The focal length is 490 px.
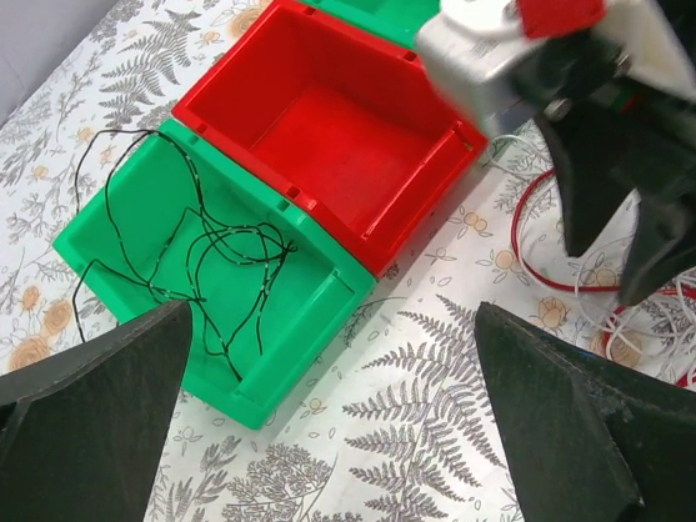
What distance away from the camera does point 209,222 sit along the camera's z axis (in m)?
0.374

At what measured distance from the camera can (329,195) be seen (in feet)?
1.210

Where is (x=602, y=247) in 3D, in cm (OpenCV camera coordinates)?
(16.0, -0.8, 30.9)

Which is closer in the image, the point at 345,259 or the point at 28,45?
the point at 345,259

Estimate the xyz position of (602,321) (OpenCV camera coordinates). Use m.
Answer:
(0.152, 0.036, 0.295)

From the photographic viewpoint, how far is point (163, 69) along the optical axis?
1.551 feet

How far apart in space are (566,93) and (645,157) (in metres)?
0.040

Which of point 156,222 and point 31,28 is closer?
point 156,222

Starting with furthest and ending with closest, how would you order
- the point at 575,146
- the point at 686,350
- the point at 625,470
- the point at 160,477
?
the point at 160,477 → the point at 686,350 → the point at 575,146 → the point at 625,470

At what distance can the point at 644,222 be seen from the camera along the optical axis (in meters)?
0.196

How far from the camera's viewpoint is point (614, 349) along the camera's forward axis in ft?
0.947

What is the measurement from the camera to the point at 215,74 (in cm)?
33.8

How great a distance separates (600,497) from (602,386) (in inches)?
0.71

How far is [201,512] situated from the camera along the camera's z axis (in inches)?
12.44

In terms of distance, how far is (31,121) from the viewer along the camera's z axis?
0.498m

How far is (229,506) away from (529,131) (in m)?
0.326

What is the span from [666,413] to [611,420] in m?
0.010

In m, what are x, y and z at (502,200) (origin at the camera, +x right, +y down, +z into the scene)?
(0.106, -0.042, 0.338)

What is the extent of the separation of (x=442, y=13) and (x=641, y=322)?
0.233 m

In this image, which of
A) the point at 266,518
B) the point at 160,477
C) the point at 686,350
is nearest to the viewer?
the point at 686,350

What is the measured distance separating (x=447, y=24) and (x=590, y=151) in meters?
0.112

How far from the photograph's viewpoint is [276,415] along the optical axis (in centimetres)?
32.6

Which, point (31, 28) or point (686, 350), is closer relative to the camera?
point (686, 350)
